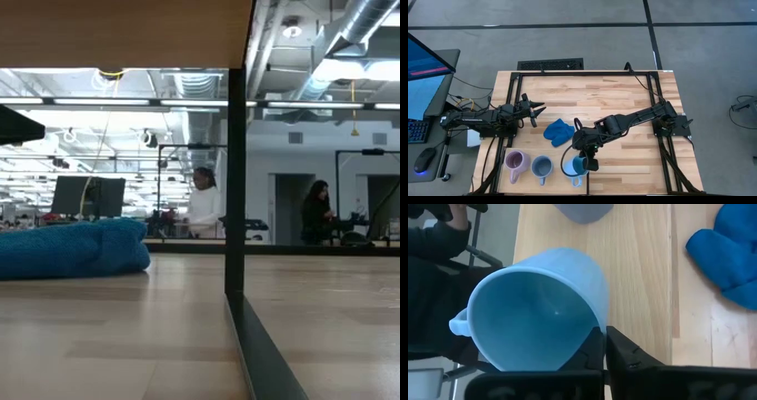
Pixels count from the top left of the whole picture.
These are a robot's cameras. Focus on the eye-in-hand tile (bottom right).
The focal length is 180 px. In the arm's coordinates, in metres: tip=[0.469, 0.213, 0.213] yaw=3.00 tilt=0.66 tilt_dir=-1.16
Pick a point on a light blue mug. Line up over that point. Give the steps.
Light blue mug: pixel (533, 307)
Spot straight below the gripper: (621, 334)
Error right in the picture ≈ -0.073 m
Error up in the picture ≈ 0.024 m
Picture right, in the arm's axes = (cos(yaw), sin(yaw)) = (cos(3.00), sin(3.00)) = (-0.990, 0.141)
Picture up, in the arm's axes = (-sin(yaw), cos(yaw)) = (-0.141, -0.990)
Move = error right * picture right + error up * picture up = -0.073 * (-0.990, 0.141) + 0.024 * (-0.141, -0.990) = (0.069, -0.034) m
New position = tip + move = (0.469, 0.213) + (0.069, -0.034) = (0.538, 0.179) m
Distance to move = sqrt(0.069^2 + (-0.034)^2) = 0.077 m
Lined up before the move (within 0.02 m)? 0.077 >= 0.02, so no
